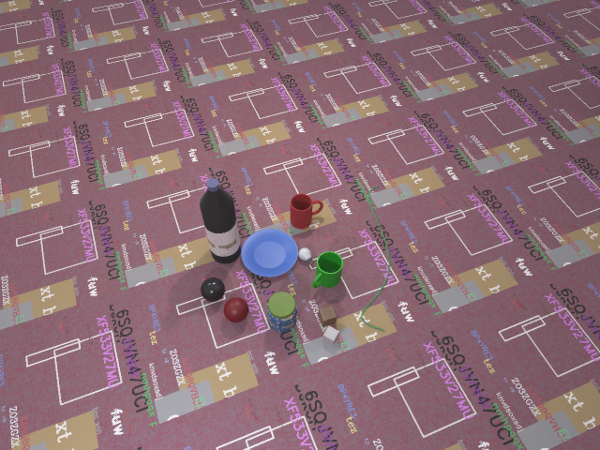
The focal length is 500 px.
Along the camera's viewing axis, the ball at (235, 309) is 4.2 feet out.
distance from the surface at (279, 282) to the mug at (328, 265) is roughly 0.5 feet
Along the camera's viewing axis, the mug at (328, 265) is 4.7 feet out.
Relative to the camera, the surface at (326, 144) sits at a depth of 5.7 feet.
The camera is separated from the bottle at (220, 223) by 4.2 feet.
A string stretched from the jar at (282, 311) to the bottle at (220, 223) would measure 0.9 feet.
